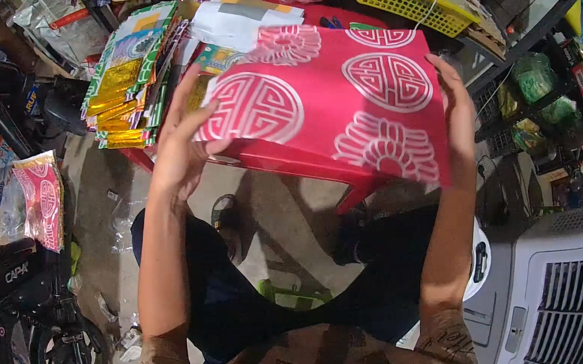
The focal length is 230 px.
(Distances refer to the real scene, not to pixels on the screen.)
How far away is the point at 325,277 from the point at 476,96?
4.004ft

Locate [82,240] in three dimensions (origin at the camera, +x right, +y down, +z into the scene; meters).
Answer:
(-0.917, 0.271, 0.691)

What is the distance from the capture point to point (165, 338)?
0.232 meters

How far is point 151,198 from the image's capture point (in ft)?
0.786

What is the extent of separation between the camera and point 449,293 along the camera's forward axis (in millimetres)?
275

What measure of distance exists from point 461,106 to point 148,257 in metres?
0.459

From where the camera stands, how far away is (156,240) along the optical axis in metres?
0.243

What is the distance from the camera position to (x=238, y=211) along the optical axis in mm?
793

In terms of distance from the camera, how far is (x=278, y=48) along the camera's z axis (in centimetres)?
32.6

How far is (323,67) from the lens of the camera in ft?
0.999

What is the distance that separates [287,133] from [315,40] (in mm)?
218

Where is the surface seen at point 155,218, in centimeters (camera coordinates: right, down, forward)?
(-16.1, 4.5, 24.1)

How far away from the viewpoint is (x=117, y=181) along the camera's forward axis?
760mm

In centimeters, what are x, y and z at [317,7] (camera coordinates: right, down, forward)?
(6.8, -41.3, 43.5)

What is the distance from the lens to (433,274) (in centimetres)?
30.3
